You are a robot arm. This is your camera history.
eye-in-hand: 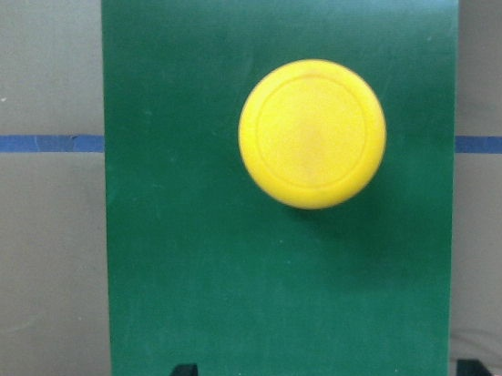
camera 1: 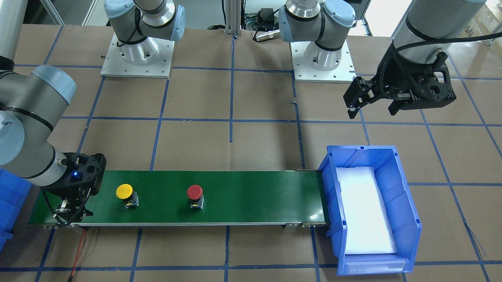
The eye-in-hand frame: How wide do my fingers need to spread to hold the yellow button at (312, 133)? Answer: 0.049 m.
